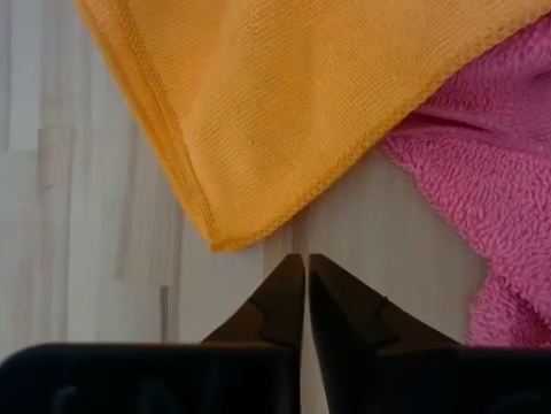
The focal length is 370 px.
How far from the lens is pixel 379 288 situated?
0.507 feet

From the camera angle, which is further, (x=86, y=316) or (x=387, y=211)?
(x=86, y=316)

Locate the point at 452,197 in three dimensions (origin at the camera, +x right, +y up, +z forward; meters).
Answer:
(0.067, 0.004, 0.140)

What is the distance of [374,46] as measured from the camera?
0.14 m

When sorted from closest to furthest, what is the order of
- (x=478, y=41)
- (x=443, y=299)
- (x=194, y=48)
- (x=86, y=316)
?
1. (x=478, y=41)
2. (x=443, y=299)
3. (x=194, y=48)
4. (x=86, y=316)

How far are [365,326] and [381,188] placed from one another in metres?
0.10

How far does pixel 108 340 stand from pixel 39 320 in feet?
0.15

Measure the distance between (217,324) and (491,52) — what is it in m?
0.16

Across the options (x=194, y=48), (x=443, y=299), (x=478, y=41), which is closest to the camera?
(x=478, y=41)

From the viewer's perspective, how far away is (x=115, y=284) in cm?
19.2

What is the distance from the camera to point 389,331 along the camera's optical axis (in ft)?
0.20

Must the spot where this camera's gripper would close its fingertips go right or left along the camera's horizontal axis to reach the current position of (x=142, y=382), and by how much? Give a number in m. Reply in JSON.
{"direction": "left", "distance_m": 0.023}

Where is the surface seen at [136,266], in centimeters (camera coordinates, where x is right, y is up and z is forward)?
(-7.1, -3.0, 18.9)

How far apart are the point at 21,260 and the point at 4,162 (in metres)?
0.06

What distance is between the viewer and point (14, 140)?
0.21m

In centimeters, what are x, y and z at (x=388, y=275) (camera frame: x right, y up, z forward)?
(4.7, -2.8, 15.4)

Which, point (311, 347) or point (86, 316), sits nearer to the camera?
point (311, 347)

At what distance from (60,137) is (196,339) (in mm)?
133

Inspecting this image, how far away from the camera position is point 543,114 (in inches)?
5.23

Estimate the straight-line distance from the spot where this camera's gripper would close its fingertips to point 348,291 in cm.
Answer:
3.1

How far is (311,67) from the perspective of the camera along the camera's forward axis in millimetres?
159

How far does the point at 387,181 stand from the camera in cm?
15.4

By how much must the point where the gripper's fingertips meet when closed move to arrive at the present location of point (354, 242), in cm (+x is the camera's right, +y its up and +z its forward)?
(2.3, 0.5, 4.9)

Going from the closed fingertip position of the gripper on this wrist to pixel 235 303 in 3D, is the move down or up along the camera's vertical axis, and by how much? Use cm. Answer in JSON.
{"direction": "down", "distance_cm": 2.5}

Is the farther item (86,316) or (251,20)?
(86,316)

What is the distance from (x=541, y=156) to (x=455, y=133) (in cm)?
3.0

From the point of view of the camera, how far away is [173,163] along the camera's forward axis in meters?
0.17
